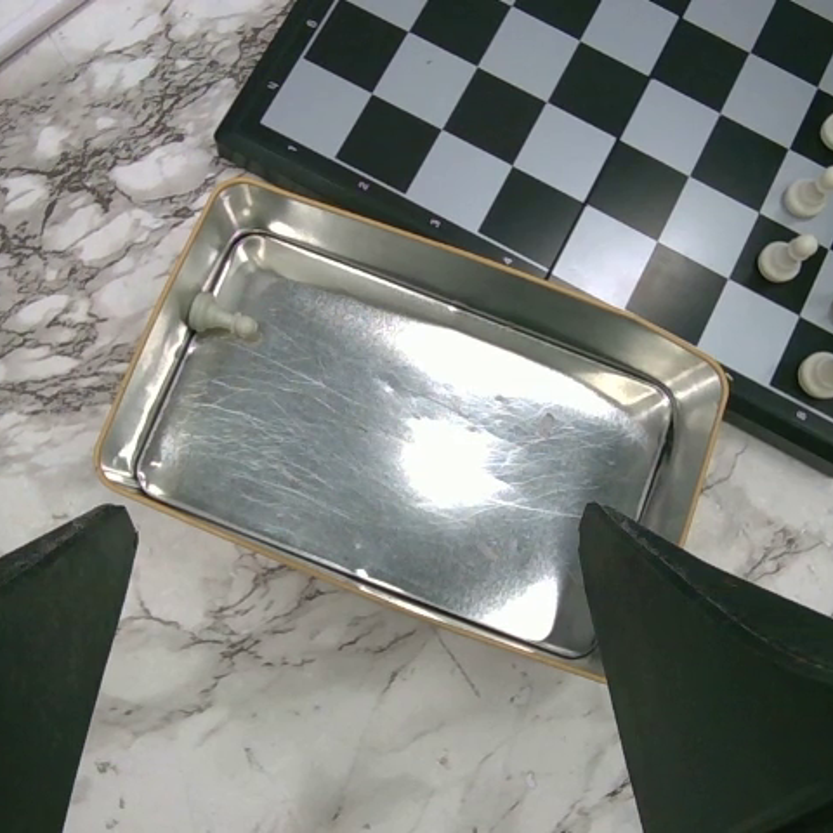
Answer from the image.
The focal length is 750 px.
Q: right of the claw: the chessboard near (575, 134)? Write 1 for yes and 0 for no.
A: 1
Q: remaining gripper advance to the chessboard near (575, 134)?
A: ~20.0 cm
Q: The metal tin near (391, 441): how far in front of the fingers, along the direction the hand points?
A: ~10.1 cm
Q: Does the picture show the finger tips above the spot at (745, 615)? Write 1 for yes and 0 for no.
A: 1
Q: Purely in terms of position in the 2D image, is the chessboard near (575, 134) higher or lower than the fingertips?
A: higher
